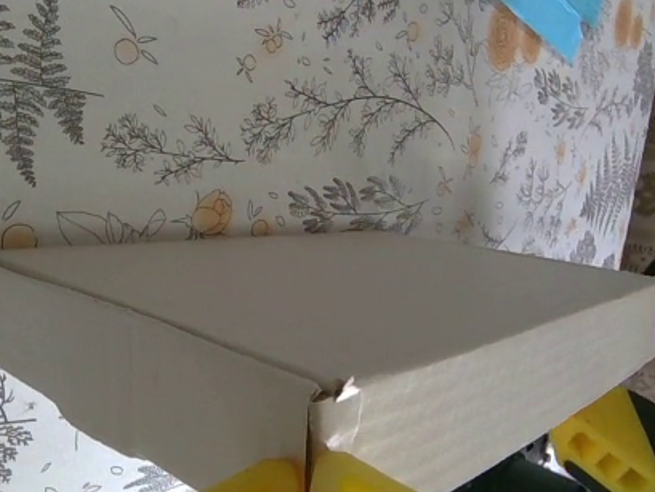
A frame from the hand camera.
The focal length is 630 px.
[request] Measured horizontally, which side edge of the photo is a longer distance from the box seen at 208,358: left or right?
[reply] Right.
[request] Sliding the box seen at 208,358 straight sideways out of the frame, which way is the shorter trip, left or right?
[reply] Left.
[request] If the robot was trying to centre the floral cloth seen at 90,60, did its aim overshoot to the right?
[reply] Yes.
